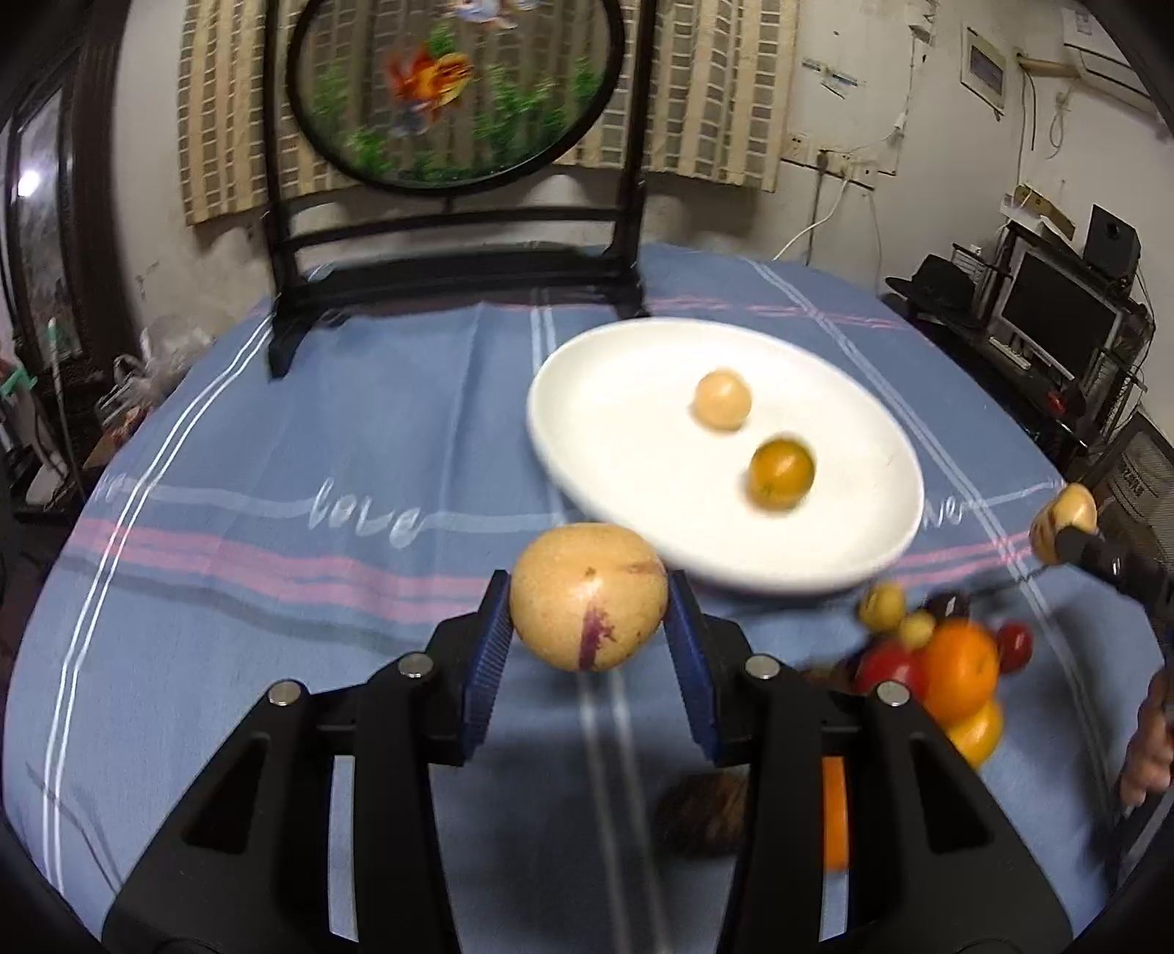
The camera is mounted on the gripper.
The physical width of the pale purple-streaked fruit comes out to four centimetres.
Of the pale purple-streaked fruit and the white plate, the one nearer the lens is the pale purple-streaked fruit.
